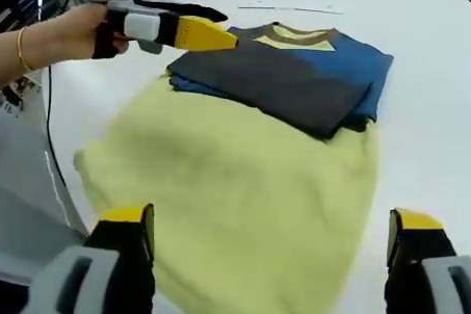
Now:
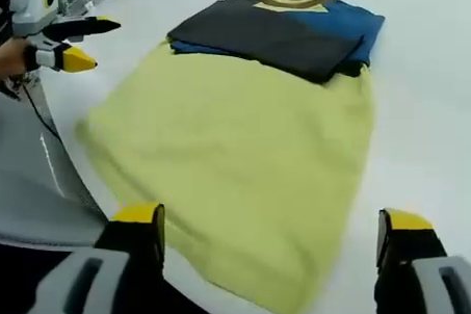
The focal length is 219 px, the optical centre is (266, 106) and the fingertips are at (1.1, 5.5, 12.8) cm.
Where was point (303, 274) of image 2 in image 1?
out of view
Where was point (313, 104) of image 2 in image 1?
[315, 164]
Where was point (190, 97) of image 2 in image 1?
[188, 145]
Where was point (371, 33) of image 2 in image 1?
[380, 79]
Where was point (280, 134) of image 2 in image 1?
[278, 197]
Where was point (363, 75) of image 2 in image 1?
[369, 130]
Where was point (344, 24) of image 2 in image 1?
[351, 66]
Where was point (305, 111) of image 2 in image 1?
[305, 172]
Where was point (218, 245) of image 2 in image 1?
[214, 302]
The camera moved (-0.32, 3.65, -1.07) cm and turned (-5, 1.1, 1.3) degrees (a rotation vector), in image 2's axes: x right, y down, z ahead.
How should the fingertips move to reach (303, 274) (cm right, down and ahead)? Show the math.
Same point in image 1: out of view, so can't triangulate
Depth ~ 11.4 cm
Right of the camera ~ 2.5 cm
Down from the camera ~ 11.3 cm
From the fingertips = (right, down, depth) - fingertips = (2.5, 11.3, 11.4) - (1.1, 5.5, 12.8) = (1.4, 5.8, -1.4) cm
If I closed now, would that point be between the fingertips? no
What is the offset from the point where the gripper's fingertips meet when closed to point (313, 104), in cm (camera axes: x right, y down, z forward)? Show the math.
Same point in image 1: (315, 164)
Lens distortion: small
With the camera's turn undone = (315, 164) rotated by (5, -1.1, -1.3) degrees = (311, 143)
Shift in y = 143 - 104 = 39 px
Pixels from centre = 143 - 106 = 37 px
Depth = (focal length * move down - pixels from centre * move ahead) / shift = (219 * 3.65 - 37 * (-1.07)) / 39 = (799.35 - (-39.59)) / 39 = 838.94 / 39 = 21.5 cm
Right of the camera = (x - centre x) * depth / focal length = (313 - 266) * 21.5 / 219 = 4.6 cm
Down from the camera = (y - centre y) * depth / focal length = (104 - 106) * 21.5 / 219 = -0.2 cm
From the fingertips = (right, down, depth) - fingertips = (4.6, -0.2, 21.5) - (1.1, 5.5, 12.8) = (3.5, -5.7, 8.7) cm
If I closed now, would that point be between the fingertips? no
